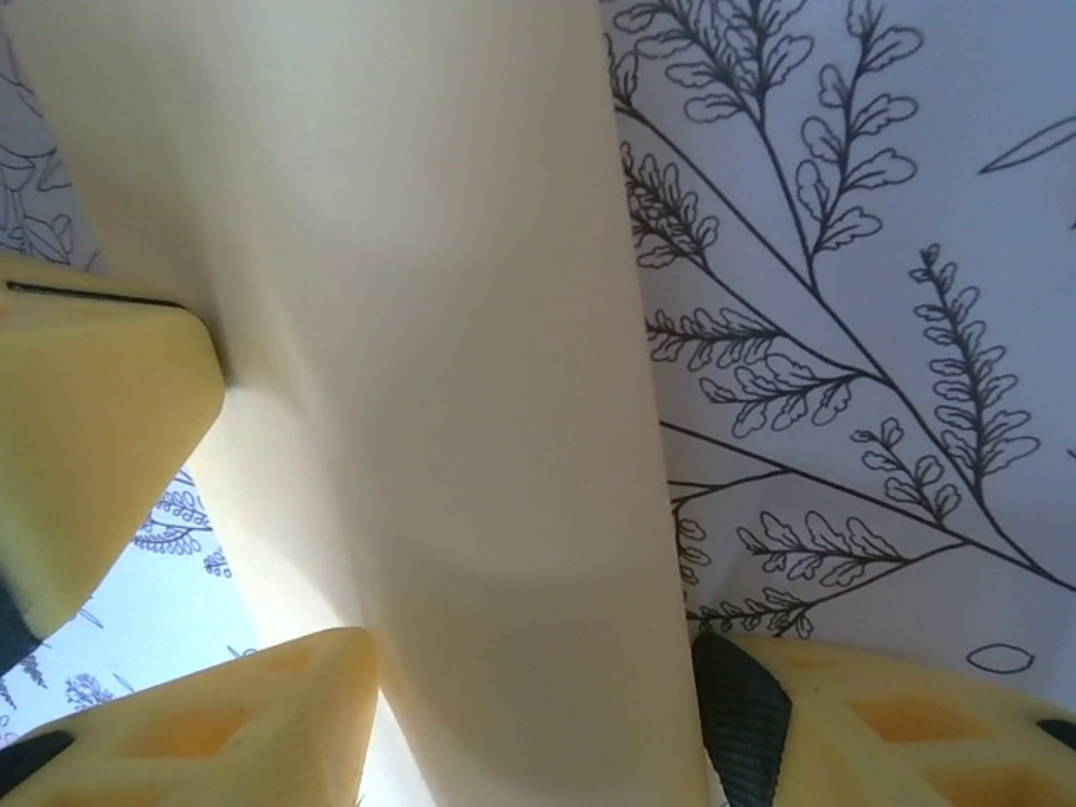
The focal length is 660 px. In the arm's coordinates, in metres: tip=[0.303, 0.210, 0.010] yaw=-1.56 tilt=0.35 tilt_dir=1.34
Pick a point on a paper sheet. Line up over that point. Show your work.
Paper sheet: pixel (375, 185)
Going straight down, the gripper lands at: (551, 653)
Error right in the picture ~ -0.019 m
Error up in the picture ~ 0.064 m
Picture right, in the arm's axes = (cos(yaw), sin(yaw)) = (cos(-1.56), sin(-1.56)) = (0.011, -1.000)
Picture up, in the arm's axes = (-sin(yaw), cos(yaw)) = (1.000, 0.011)
Move = error right * picture right + error up * picture up = -0.019 * (0.011, -1.000) + 0.064 * (1.000, 0.011) = (0.064, 0.020) m
Target = tip + move = (0.303, 0.210) + (0.064, 0.020) = (0.367, 0.230) m
Length of the move = sqrt(0.064**2 + 0.020**2) = 0.067 m
Lined up to begin with (within 0.02 m)? 0.067 >= 0.02, so no
